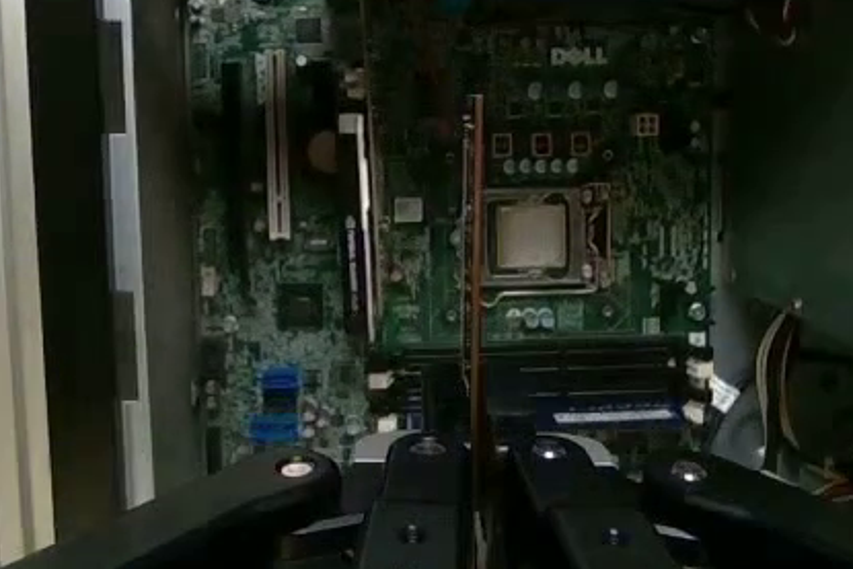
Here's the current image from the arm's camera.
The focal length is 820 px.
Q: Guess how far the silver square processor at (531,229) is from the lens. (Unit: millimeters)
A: 382 mm
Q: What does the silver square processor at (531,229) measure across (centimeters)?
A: 3.3 cm
